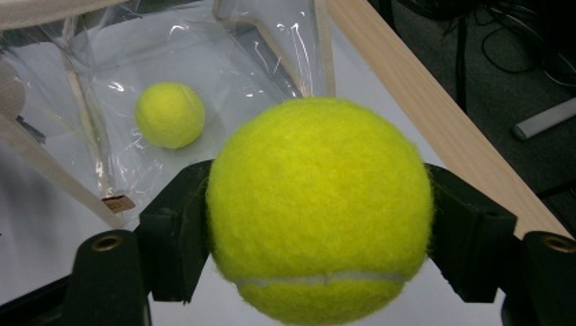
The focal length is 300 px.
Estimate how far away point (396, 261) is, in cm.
7.0
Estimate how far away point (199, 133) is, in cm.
30.9
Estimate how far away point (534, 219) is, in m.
0.356
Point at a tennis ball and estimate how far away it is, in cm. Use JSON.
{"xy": [318, 193], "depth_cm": 6.7}
